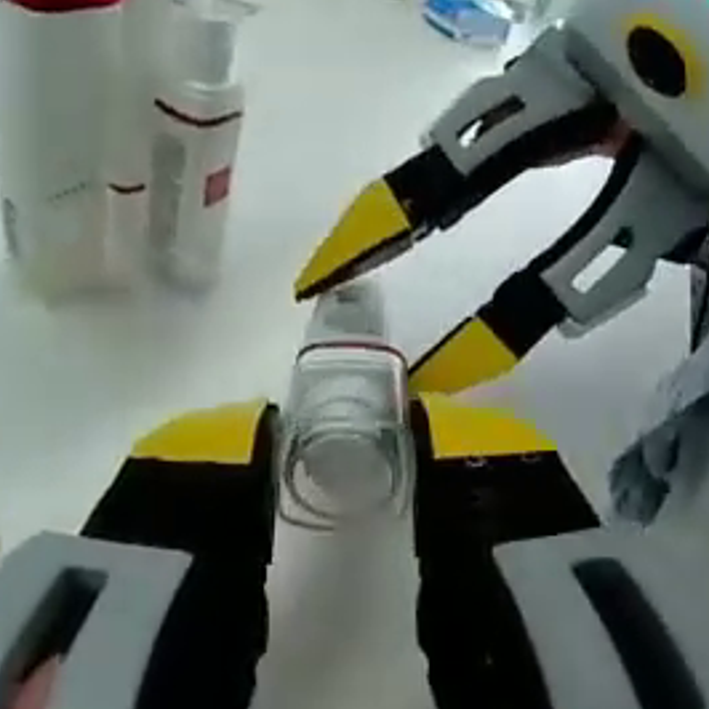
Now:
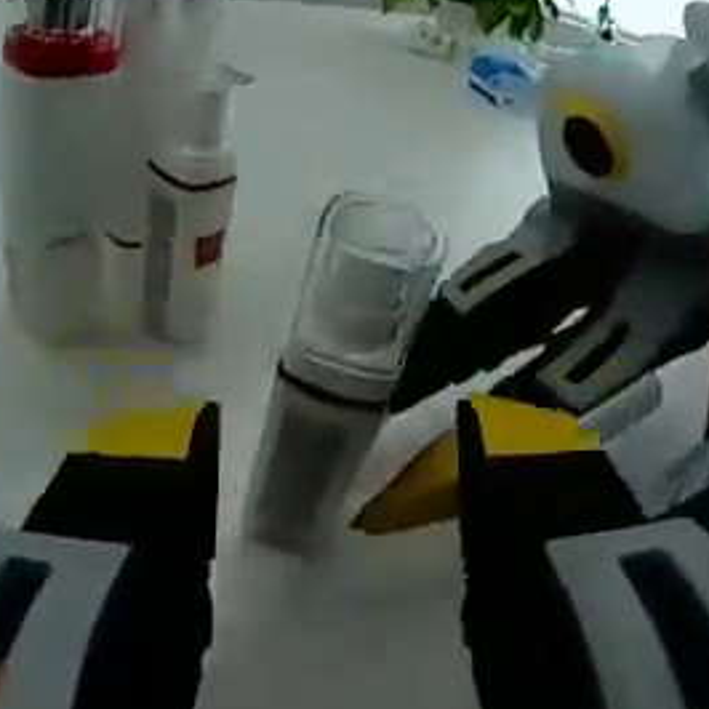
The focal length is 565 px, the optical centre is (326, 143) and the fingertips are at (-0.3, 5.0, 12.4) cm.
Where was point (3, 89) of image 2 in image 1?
out of view
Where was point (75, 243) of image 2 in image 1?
[80, 192]
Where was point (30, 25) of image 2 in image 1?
out of view
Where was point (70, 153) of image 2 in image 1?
[71, 94]
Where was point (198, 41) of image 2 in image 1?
out of view
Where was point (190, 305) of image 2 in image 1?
[200, 247]
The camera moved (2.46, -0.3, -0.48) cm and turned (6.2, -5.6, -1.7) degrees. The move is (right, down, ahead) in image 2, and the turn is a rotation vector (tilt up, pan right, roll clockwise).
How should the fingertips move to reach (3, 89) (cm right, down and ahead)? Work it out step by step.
Match in image 1: out of view, so can't triangulate
Depth ~ 18.0 cm
Right of the camera ~ -11.7 cm
Down from the camera ~ -2.0 cm
From the fingertips = (right, down, depth) - fingertips = (-11.7, -2.0, 18.0) - (-0.3, 5.0, 12.4) = (-11.4, -7.0, 5.6) cm
Would closing now pinch that exact spot? no
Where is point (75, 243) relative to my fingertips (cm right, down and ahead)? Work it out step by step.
Match in image 1: (80, 192)
Lens distortion: too large to triangulate
Depth ~ 19.6 cm
Right of the camera ~ -9.5 cm
Down from the camera ~ 3.8 cm
From the fingertips = (right, down, depth) - fingertips = (-9.5, 3.8, 19.6) - (-0.3, 5.0, 12.4) = (-9.2, -1.2, 7.2) cm
Would closing now pinch that exact spot? no
